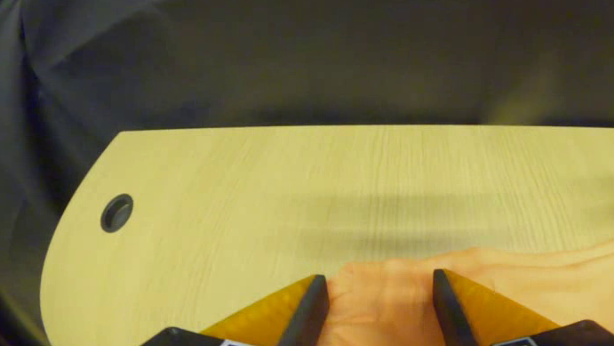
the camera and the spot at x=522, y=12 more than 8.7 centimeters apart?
Yes.
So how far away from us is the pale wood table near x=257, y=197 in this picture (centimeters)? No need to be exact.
31 centimeters.
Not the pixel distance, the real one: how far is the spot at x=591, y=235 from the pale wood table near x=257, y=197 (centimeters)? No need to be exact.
35 centimeters.
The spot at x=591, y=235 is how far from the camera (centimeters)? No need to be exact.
16 centimeters.
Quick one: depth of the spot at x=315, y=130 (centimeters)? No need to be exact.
36 centimeters.
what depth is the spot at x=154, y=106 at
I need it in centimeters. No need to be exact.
37 centimeters.
